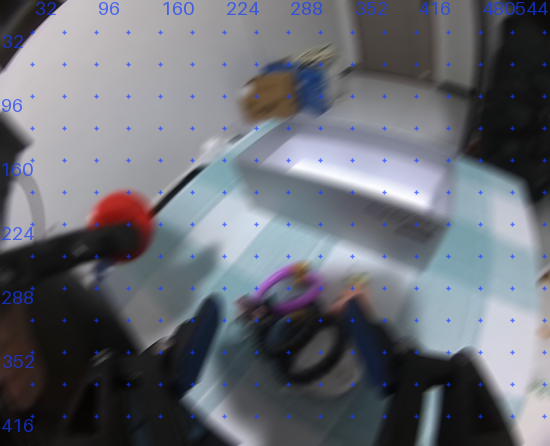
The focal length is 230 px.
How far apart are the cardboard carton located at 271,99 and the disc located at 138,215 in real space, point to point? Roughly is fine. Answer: 1.07 m
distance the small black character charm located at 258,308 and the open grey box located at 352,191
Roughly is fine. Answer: 0.10 m
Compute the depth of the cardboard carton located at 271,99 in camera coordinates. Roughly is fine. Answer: 1.00 m
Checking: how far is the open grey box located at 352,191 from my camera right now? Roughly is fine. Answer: 0.14 m
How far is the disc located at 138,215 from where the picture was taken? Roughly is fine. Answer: 0.12 m
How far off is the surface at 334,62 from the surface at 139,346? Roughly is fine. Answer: 1.63 m
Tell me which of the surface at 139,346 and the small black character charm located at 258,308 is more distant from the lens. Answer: The surface at 139,346
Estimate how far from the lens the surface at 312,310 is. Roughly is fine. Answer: 0.13 m
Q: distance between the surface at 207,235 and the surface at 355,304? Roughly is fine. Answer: 0.18 m
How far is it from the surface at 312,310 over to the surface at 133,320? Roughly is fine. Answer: 0.18 m
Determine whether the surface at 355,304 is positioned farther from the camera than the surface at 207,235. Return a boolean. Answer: False
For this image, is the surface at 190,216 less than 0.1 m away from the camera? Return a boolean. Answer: False
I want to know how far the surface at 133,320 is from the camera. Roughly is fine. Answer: 0.18 m
